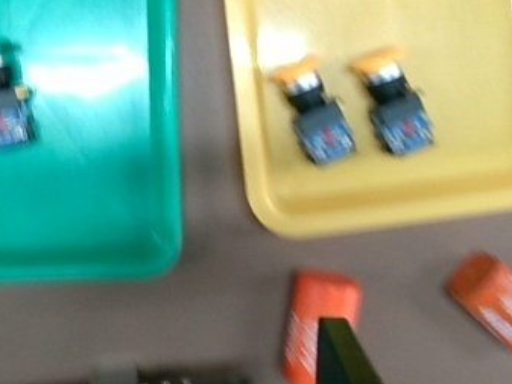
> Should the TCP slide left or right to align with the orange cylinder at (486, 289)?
Right.
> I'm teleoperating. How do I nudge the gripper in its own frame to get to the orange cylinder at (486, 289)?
235 mm to the right / 99 mm down / 260 mm forward.
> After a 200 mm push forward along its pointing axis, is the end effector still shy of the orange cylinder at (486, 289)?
Yes.
